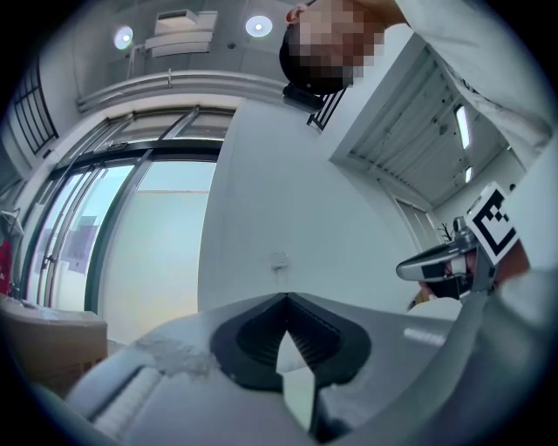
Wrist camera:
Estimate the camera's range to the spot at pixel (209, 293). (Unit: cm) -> 44.8cm.
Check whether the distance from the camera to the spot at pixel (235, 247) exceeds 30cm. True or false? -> True.
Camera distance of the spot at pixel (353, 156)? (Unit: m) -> 1.526m.
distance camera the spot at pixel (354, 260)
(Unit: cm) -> 78.8cm.
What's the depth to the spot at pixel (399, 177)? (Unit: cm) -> 202.9cm.
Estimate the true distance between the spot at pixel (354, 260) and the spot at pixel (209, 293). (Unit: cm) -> 83.4cm.
